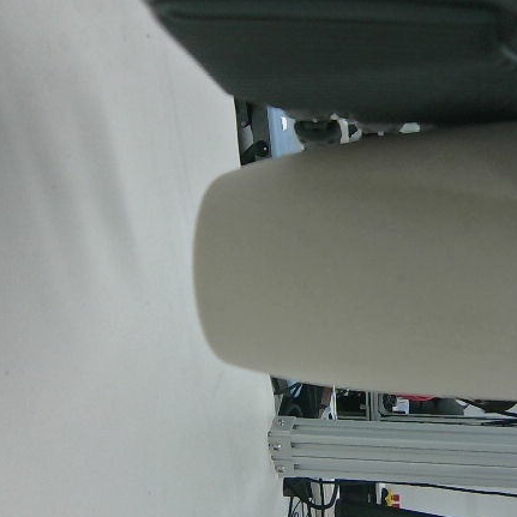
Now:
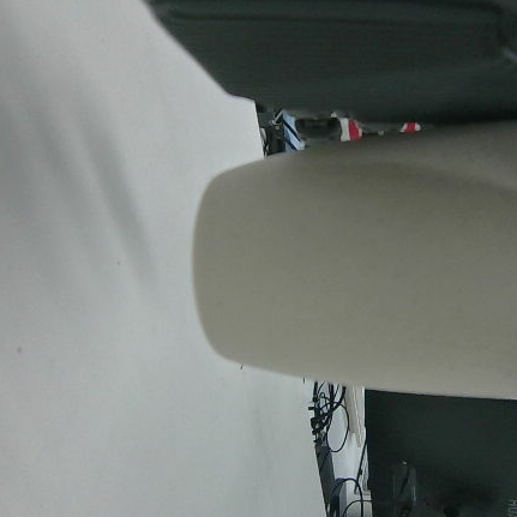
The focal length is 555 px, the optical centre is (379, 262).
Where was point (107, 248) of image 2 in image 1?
[140, 482]
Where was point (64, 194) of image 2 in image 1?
[111, 451]
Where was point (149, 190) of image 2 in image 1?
[173, 411]
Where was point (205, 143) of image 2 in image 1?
hidden
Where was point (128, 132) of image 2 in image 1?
[160, 368]
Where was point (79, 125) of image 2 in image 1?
[125, 383]
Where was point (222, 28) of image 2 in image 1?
on the gripper
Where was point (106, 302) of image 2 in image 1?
out of view
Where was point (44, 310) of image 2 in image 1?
out of view
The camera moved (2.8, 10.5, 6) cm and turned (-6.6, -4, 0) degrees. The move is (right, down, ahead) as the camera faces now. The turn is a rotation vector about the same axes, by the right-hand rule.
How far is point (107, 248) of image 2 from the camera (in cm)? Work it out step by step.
Same point in image 1: (140, 482)
Lens distortion: small
Corrected for the turn = (140, 482) rotated by (6.6, 4, 0) degrees = (192, 406)
Shift in y = 406 - 248 = 158 px
Pixels from centre = 406 - 262 = 144 px
Depth = (focal length * move down - pixels from centre * move ahead) / shift = (555 * 10.5 - 144 * 6) / 158 = (5827.5 - 864) / 158 = 4963.5 / 158 = 31.4 cm
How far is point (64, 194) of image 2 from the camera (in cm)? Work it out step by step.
Same point in image 1: (111, 451)
Lens distortion: small
Corrected for the turn = (111, 451) rotated by (6.6, 4, 0) degrees = (165, 378)
Shift in y = 378 - 194 = 184 px
Pixels from centre = 378 - 262 = 116 px
Depth = (focal length * move down - pixels from centre * move ahead) / shift = (555 * 10.5 - 116 * 6) / 184 = (5827.5 - 696) / 184 = 5131.5 / 184 = 27.9 cm
